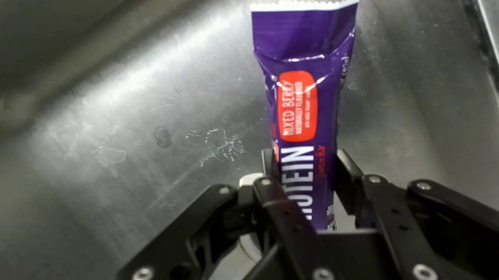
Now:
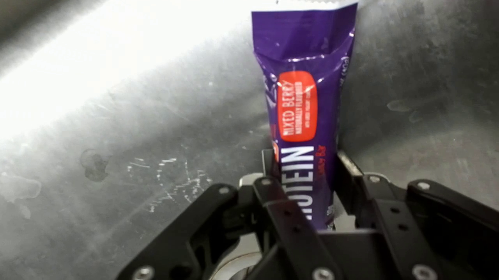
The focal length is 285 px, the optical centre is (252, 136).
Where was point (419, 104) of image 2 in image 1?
[367, 85]
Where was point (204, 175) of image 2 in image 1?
[236, 138]
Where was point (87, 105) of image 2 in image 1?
[159, 97]
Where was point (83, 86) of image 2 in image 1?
[158, 85]
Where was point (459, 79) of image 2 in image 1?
[388, 68]
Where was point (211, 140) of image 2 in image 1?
[240, 115]
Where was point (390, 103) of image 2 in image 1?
[350, 85]
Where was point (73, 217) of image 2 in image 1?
[147, 174]
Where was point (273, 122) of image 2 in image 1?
on the gripper
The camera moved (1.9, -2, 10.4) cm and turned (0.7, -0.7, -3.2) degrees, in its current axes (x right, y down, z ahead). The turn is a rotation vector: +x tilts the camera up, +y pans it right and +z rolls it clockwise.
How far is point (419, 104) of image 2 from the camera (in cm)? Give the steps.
In image 1: (367, 85)
Lens distortion: small
Without the rotation = (367, 85) rotated by (-0.7, 0.7, 3.2) degrees = (373, 95)
Disparity in x = 373 - 419 = -46 px
Pixels from centre = 373 - 252 = 121 px
Depth = (focal length * move right - pixels from centre * move ahead) / disparity = (285 * 1.9 - 121 * 10.4) / (-46) = (541.5 - 1258.4) / (-46) = -716.9 / (-46) = 15.6 cm
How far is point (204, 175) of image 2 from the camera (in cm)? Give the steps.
In image 1: (236, 138)
Lens distortion: small
Without the rotation = (236, 138) rotated by (-0.7, 0.7, 3.2) degrees = (239, 141)
Disparity in x = 239 - 204 = 35 px
Pixels from centre = 239 - 252 = -13 px
Depth = (focal length * move right - pixels from centre * move ahead) / disparity = (285 * 1.9 - (-13) * 10.4) / 35 = (541.5 - (-135.2)) / 35 = 676.7 / 35 = 19.3 cm
